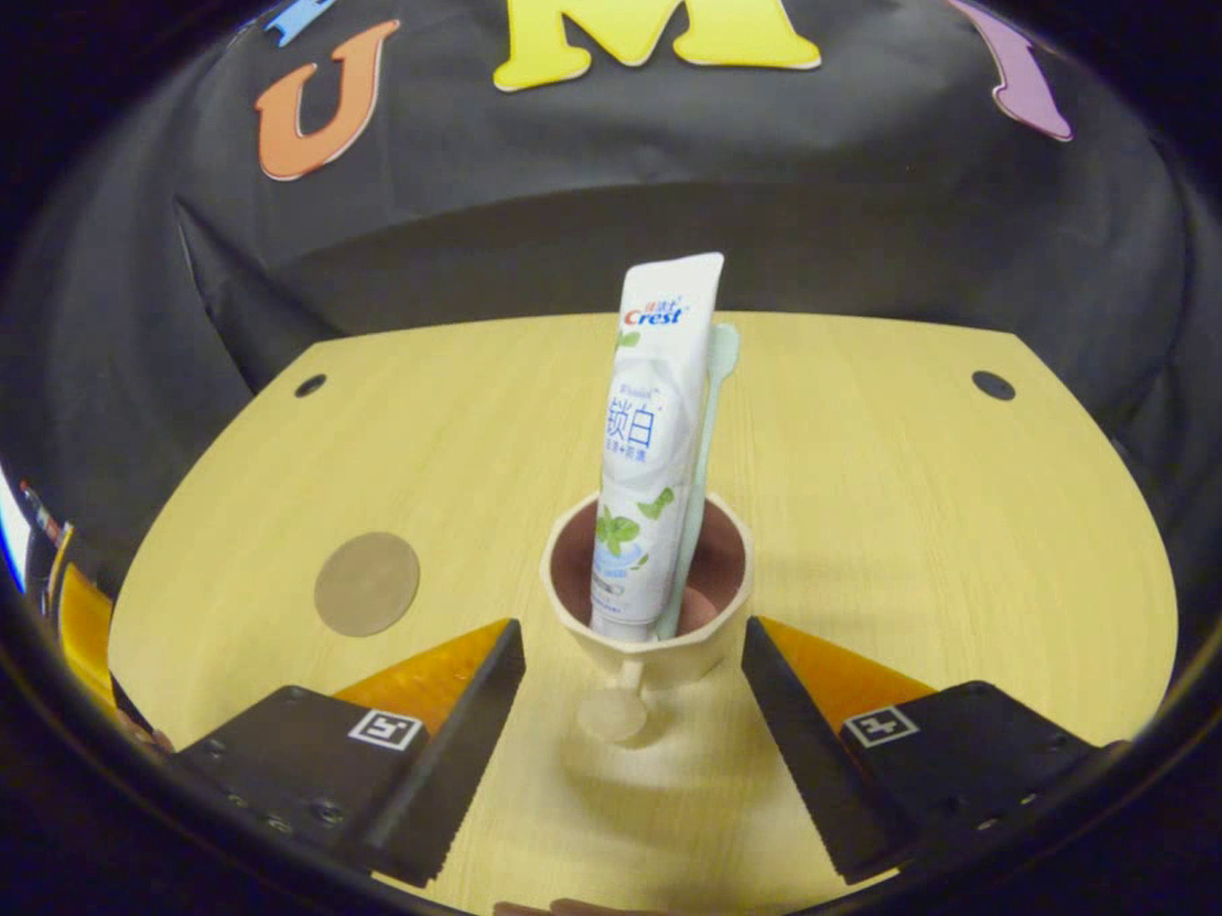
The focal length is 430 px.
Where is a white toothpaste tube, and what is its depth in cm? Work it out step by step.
Location: (646, 458)
Opposite edges: (604, 439), (694, 450)
Apparent size = sqrt((694 - 604)^2 + (450 - 439)^2) = 91 px
Actual size: about 2.6 cm
Distance from the camera = focal length * actual size / apparent size = 430 * 2.6 / 91 = 12.3 cm
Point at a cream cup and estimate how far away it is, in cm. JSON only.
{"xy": [683, 658], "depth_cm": 13.0}
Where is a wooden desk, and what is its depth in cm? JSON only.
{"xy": [868, 484], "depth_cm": 26.1}
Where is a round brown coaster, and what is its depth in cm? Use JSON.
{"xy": [365, 582], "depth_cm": 23.8}
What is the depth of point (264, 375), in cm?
62.8
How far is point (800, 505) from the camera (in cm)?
25.7
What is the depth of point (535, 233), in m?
0.419
